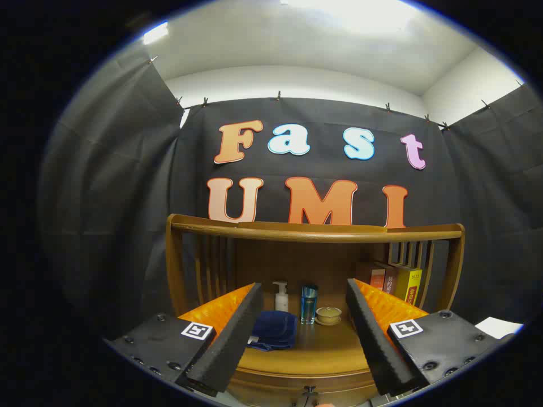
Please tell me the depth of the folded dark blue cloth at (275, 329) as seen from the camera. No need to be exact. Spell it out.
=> forty centimetres
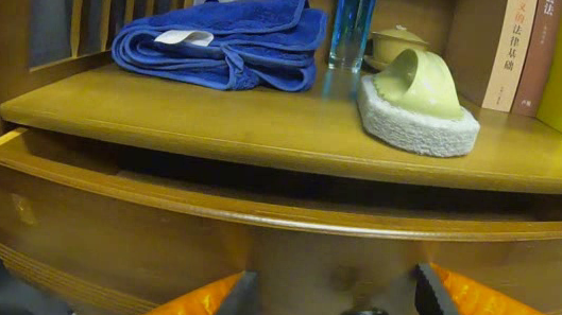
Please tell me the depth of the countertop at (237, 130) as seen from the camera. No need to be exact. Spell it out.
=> twenty centimetres
